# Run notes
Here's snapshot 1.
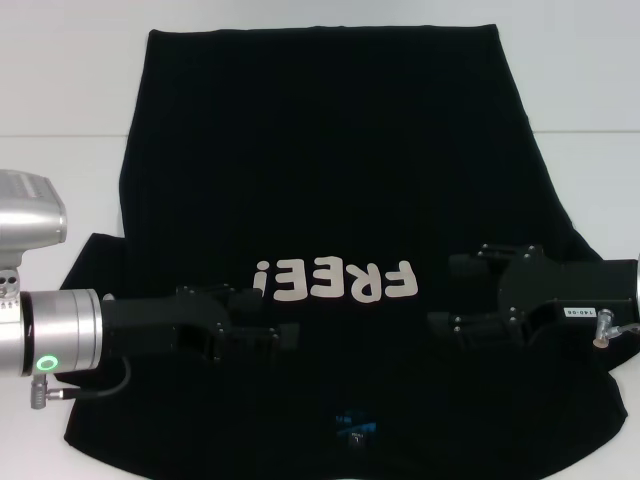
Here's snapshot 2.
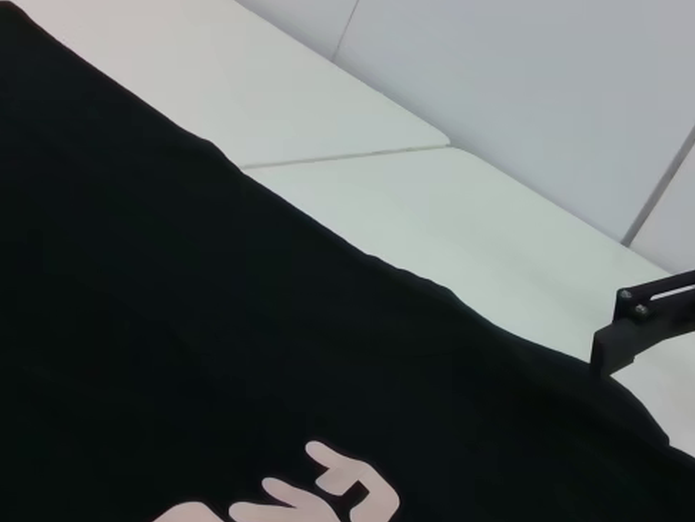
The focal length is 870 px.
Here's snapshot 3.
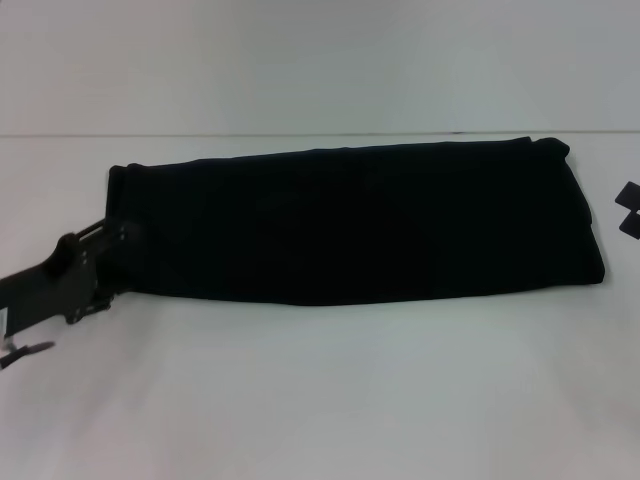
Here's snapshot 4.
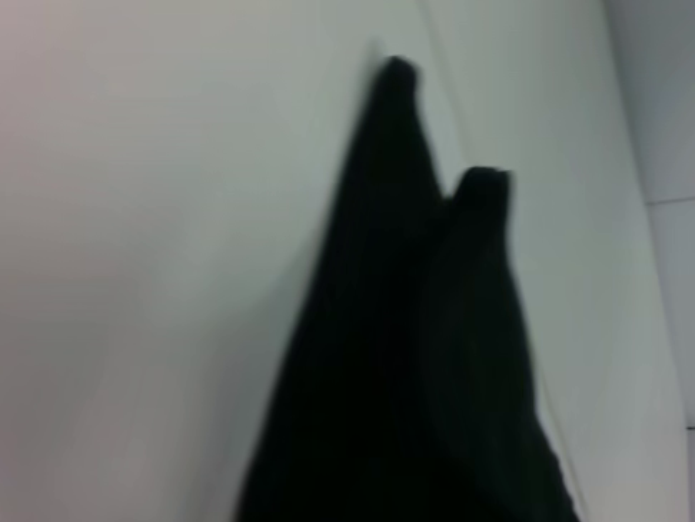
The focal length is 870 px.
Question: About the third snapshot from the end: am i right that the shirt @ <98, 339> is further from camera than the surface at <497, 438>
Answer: No

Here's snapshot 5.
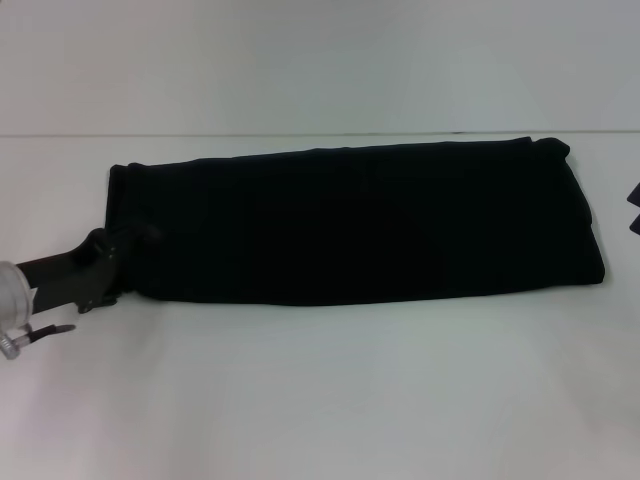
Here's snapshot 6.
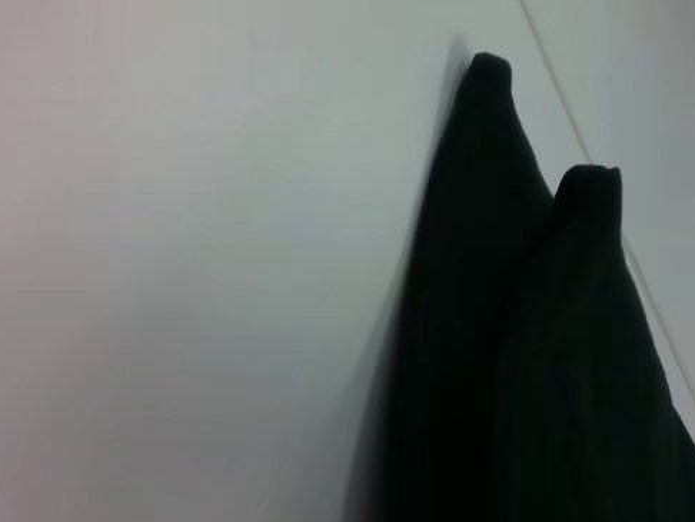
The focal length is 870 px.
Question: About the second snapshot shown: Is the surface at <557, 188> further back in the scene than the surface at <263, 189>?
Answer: Yes

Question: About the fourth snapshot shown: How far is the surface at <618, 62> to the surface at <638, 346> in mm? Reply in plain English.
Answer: 308 mm

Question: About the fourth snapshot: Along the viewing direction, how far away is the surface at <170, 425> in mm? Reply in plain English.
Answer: It's 170 mm away.

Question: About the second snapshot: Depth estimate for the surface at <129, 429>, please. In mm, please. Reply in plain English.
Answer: Its depth is about 329 mm.

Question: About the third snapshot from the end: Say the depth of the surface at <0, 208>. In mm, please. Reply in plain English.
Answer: 138 mm or so.

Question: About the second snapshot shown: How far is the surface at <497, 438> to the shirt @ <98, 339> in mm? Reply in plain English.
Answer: Estimated: 193 mm.

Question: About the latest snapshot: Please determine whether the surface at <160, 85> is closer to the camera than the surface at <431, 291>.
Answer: Yes

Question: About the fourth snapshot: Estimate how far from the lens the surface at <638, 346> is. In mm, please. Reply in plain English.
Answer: About 826 mm.

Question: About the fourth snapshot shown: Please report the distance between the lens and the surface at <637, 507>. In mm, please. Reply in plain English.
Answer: About 704 mm from the camera.

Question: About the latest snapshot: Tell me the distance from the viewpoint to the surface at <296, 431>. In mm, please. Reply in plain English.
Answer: Roughly 171 mm from the viewpoint.

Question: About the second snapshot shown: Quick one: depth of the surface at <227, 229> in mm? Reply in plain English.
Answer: It's 498 mm away.

